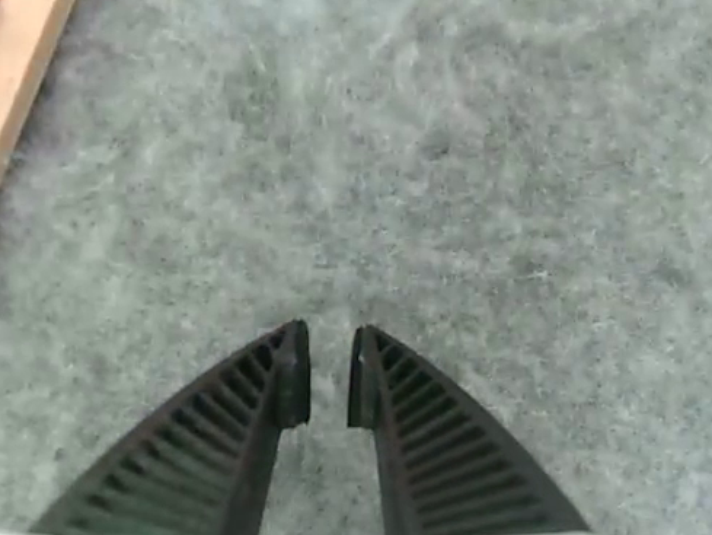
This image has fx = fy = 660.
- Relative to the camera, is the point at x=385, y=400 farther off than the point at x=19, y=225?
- No.
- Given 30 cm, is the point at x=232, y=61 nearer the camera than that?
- Yes.
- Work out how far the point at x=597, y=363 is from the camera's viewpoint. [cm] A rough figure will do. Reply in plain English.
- In this image, the depth of the point at x=597, y=363 is roughly 15 cm.
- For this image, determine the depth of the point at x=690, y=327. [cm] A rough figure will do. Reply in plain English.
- The depth of the point at x=690, y=327 is 16 cm.
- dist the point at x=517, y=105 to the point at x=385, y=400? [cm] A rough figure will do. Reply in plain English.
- Going straight from the point at x=517, y=105 to the point at x=385, y=400 covers 8 cm.
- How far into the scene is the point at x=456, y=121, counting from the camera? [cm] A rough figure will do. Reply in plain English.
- The distance from the camera to the point at x=456, y=121 is 15 cm.
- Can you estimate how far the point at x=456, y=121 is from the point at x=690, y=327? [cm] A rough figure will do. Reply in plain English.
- The 3D distance between the point at x=690, y=327 and the point at x=456, y=121 comes to 7 cm.
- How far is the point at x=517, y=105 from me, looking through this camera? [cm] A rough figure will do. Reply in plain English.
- The distance from the camera to the point at x=517, y=105 is 15 cm.
